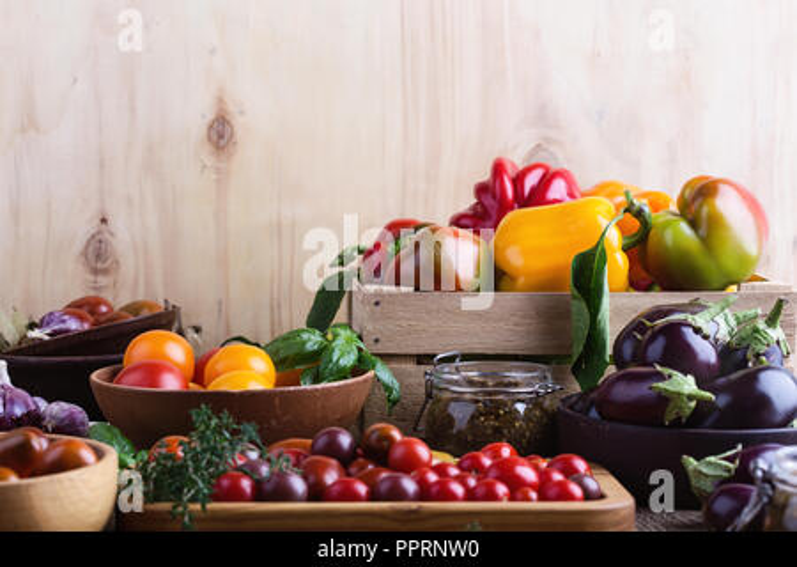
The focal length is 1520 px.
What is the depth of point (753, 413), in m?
1.041
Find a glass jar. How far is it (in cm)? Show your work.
Location: (487, 404)
Edges: (424, 401), (555, 408)
Size in the image = √((555 − 424)² + (408 − 401)²) = 131 px
Actual size ≈ 9.8 cm
Depth = focal length × actual size / size in the image = 1520 × 9.8 / 131 = 113.7 cm
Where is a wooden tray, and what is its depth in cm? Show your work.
Location: (404, 516)
Edges: (117, 520), (631, 512)
Size in the image = √((631 − 117)² + (520 − 512)²) = 514 px
Actual size ≈ 31.8 cm
Depth = focal length × actual size / size in the image = 1520 × 31.8 / 514 = 94.0 cm
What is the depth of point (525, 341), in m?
1.233
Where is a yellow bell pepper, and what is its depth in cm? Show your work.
Location: (557, 245)
Edges: (496, 256), (620, 233)
Size in the image = √((620 − 496)² + (256 − 233)²) = 126 px
Actual size ≈ 10.6 cm
Depth = focal length × actual size / size in the image = 1520 × 10.6 / 126 = 127.9 cm
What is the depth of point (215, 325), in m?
1.595
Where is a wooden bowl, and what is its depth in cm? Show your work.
Location: (239, 404)
Edges: (101, 408), (363, 404)
Size in the image = √((363 − 101)² + (408 − 404)²) = 262 px
Actual size ≈ 19.6 cm
Depth = focal length × actual size / size in the image = 1520 × 19.6 / 262 = 113.7 cm
